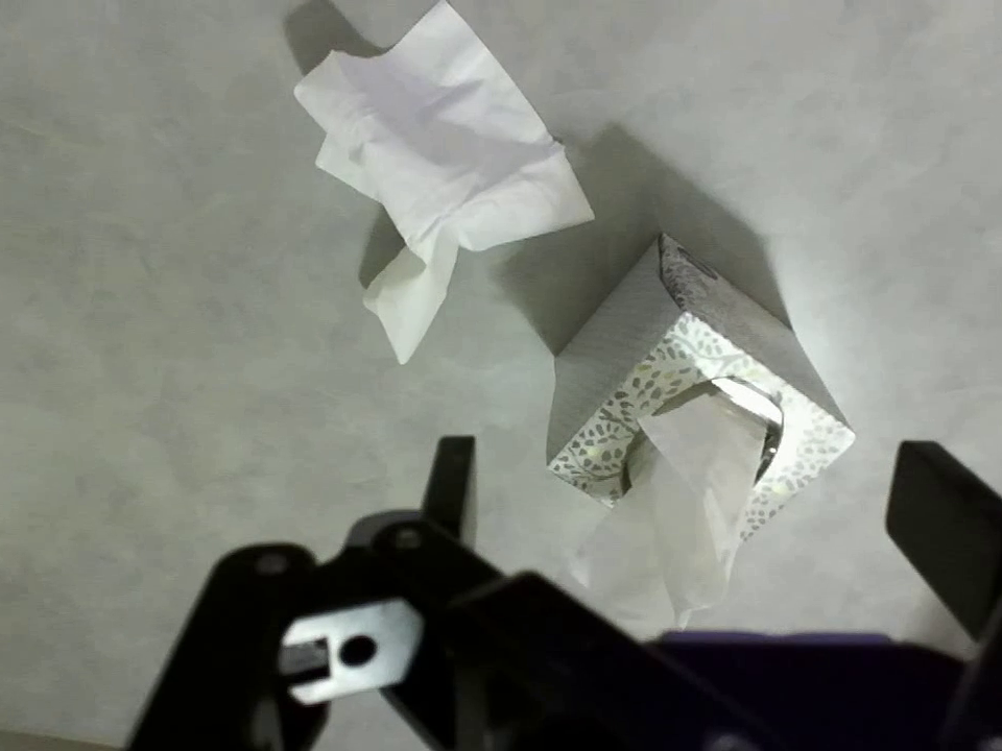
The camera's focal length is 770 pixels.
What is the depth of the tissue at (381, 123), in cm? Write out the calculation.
Actual span ≈ 12.6 cm
Opposite edges: (329, 55), (478, 250)
Apparent span = sqrt((478 - 329)^2 + (250 - 55)^2) = 245 px
Depth = focal length * actual span / apparent span = 770 * 12.6 / 245 = 39.6 cm
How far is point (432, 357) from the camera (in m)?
0.521
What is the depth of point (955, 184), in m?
0.444
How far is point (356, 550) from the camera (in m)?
0.118
